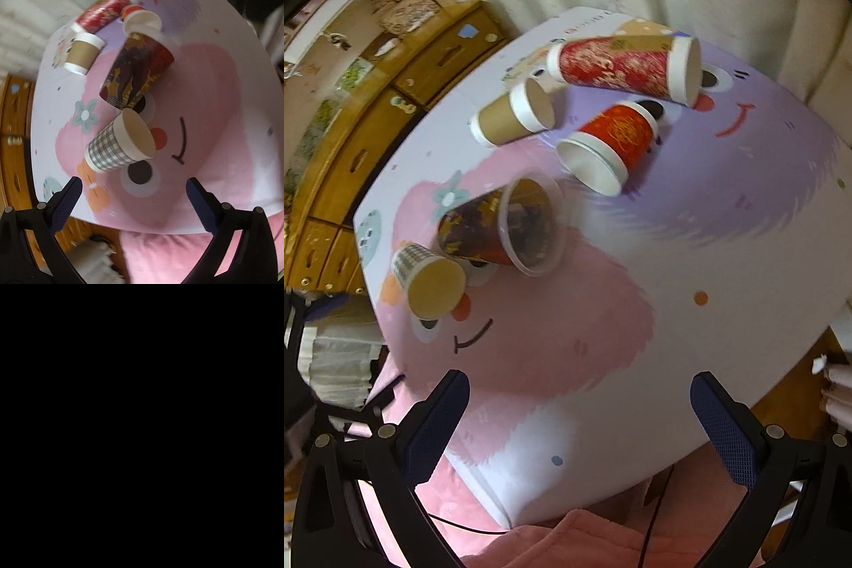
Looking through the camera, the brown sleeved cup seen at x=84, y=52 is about 10.0 inches away.
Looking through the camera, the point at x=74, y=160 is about 12.8 inches away.
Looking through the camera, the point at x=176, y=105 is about 10.0 inches away.
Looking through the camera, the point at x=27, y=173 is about 21.3 inches away.
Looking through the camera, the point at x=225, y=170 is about 8.9 inches away.
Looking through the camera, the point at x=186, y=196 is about 9.7 inches away.
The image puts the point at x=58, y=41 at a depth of 15.1 inches.
